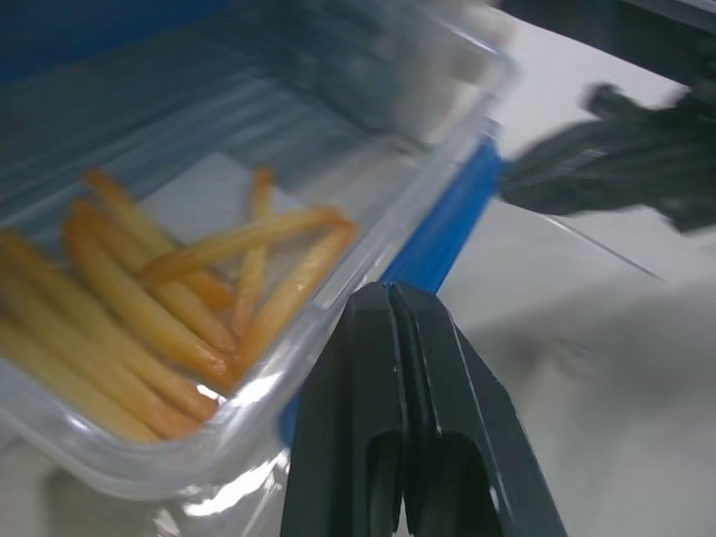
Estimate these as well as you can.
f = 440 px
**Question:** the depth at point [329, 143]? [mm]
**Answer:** about 239mm

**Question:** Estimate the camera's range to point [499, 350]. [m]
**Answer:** about 0.199m

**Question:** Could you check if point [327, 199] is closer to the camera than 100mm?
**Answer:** no

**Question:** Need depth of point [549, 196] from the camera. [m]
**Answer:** about 0.151m

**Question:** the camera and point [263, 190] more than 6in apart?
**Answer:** yes

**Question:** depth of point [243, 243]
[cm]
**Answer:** about 17.1cm

